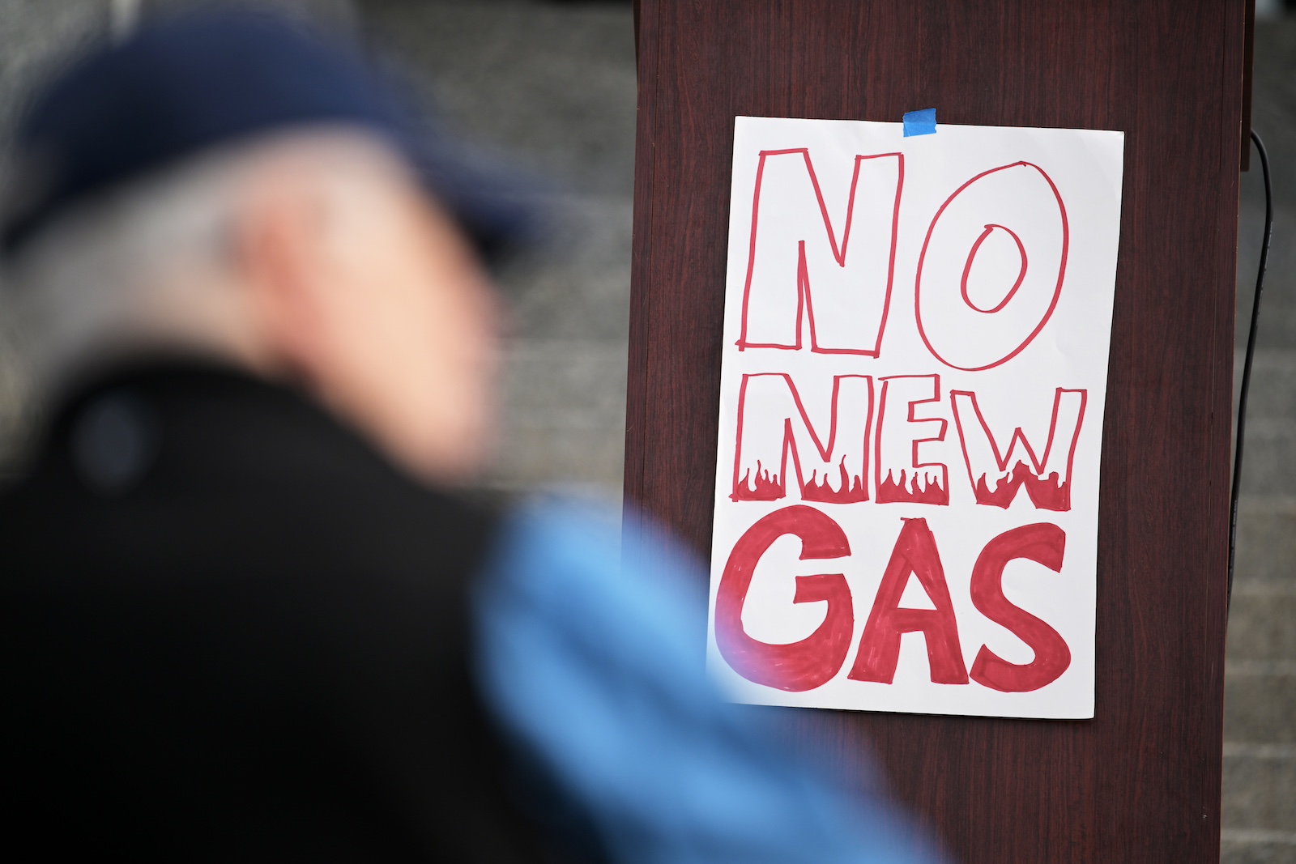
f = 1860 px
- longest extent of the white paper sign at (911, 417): 0.54 metres
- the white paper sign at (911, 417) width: 0.35 metres
